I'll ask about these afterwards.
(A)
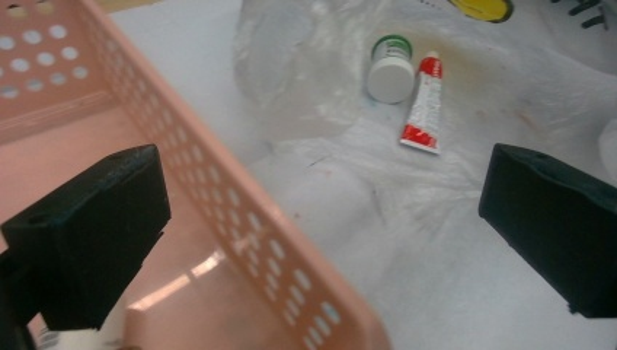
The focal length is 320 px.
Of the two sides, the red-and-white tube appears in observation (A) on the right.
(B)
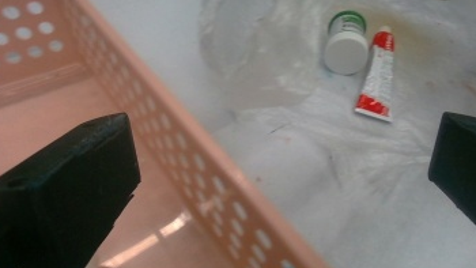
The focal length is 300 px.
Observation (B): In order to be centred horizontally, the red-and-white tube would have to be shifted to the left.
